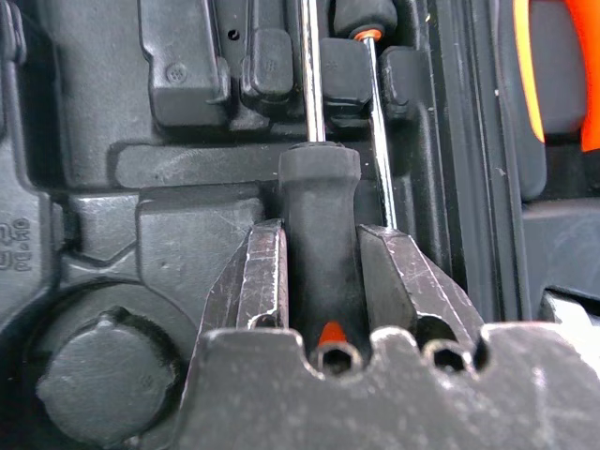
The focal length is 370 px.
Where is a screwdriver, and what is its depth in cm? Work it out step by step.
Position in the image: (321, 202)
Endpoints: (279, 178), (360, 174)
Apparent size = √((360 − 279)² + (178 − 174)²) = 81 px
Real size ≈ 2.0 cm
Distance from the camera = focal length × real size ÷ apparent size = 370 × 2.0 ÷ 81 = 9.1 cm
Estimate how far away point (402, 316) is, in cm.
6.6
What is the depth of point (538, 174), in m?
0.124
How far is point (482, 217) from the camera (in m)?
0.113
